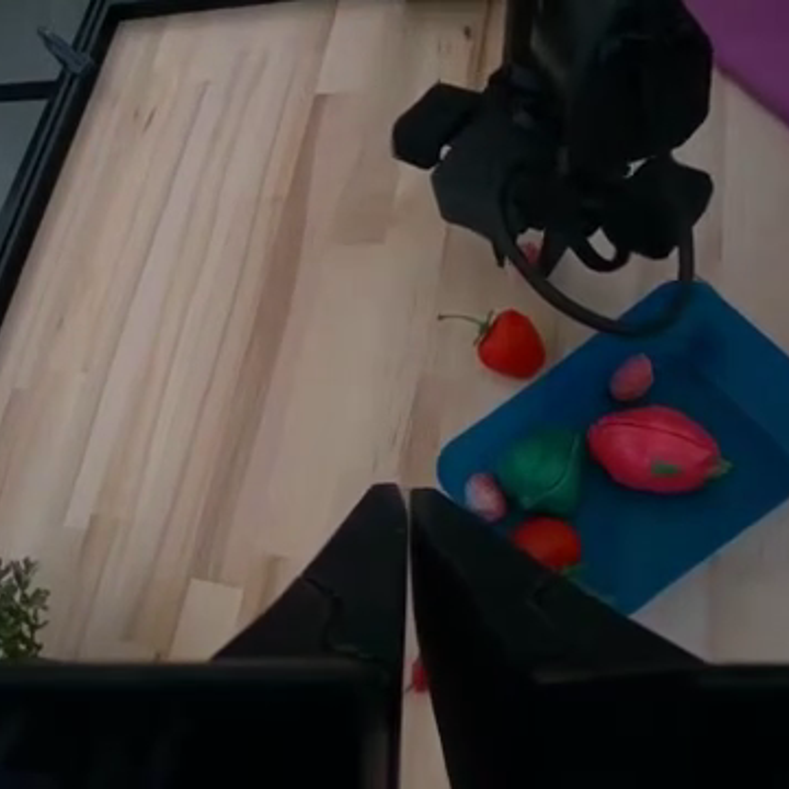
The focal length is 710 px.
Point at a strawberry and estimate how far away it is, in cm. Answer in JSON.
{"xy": [507, 338], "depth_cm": 46.2}
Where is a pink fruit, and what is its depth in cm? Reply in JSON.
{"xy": [630, 384], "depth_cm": 43.1}
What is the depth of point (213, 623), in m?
0.475
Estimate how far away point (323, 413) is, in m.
0.507
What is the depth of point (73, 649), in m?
0.497
